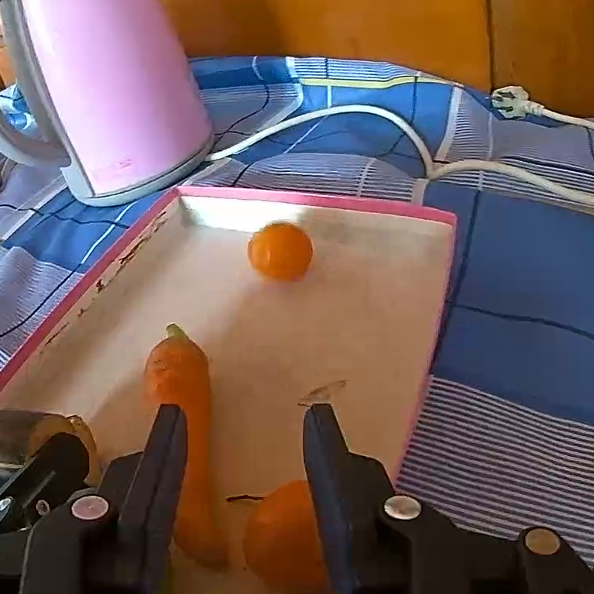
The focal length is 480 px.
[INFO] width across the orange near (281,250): 3.6 cm
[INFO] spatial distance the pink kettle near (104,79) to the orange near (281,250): 19.3 cm
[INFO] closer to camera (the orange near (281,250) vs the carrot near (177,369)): the carrot
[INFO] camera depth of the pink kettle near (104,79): 31.9 cm
